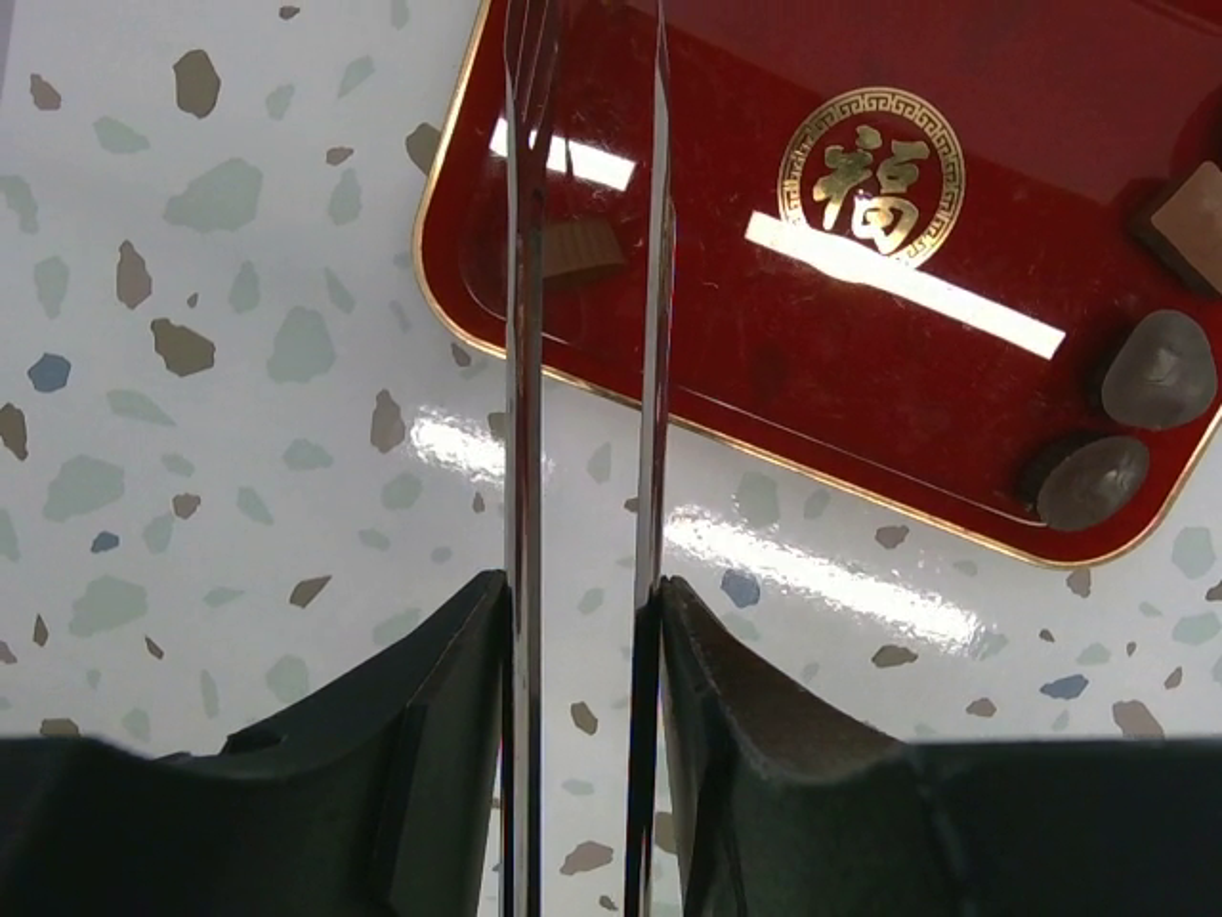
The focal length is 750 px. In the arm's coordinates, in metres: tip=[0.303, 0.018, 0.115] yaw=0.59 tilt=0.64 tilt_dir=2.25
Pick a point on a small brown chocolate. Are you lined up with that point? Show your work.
Small brown chocolate: pixel (573, 253)
Going straight down, the gripper lands at: (613, 475)
Offset right in the picture ≈ -0.009 m
Offset up in the picture ≈ 0.069 m
Picture right, in the arm's axes = (cos(yaw), sin(yaw)) = (cos(0.59), sin(0.59)) = (0.831, 0.556)
Picture up, in the arm's axes = (-sin(yaw), cos(yaw)) = (-0.556, 0.831)
Move = offset right × picture right + offset up × picture up = -0.009 × (0.831, 0.556) + 0.069 × (-0.556, 0.831) = (-0.046, 0.052) m
Target = tip + move = (0.303, 0.018) + (-0.046, 0.052) = (0.257, 0.070) m
Length of the move = √((-0.046)² + 0.052²) = 0.069 m
Lined up (within 0.02 m)? 0.069 ≥ 0.02, so no
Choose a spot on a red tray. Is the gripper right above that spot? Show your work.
Red tray: pixel (764, 363)
Going straight down, the gripper lands at: (613, 475)
Offset right in the picture ≈ 0.048 m
Offset up in the picture ≈ 0.037 m
Picture right, in the arm's axes = (cos(yaw), sin(yaw)) = (cos(0.59), sin(0.59)) = (0.831, 0.556)
Picture up, in the arm's axes = (-sin(yaw), cos(yaw)) = (-0.556, 0.831)
Move = offset right × picture right + offset up × picture up = 0.048 × (0.831, 0.556) + 0.037 × (-0.556, 0.831) = (0.019, 0.057) m
Target = tip + move = (0.303, 0.018) + (0.019, 0.057) = (0.322, 0.075) m
Length of the move = √(0.019² + 0.057²) = 0.060 m
Lined up (within 0.02 m)? 0.060 ≥ 0.02, so no
